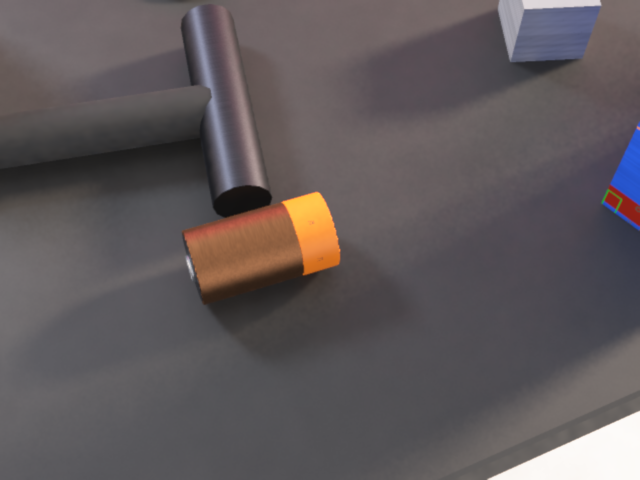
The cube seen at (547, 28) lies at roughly 47.9 cm from the camera.
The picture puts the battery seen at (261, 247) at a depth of 40.3 cm.
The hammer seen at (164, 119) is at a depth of 44.8 cm.
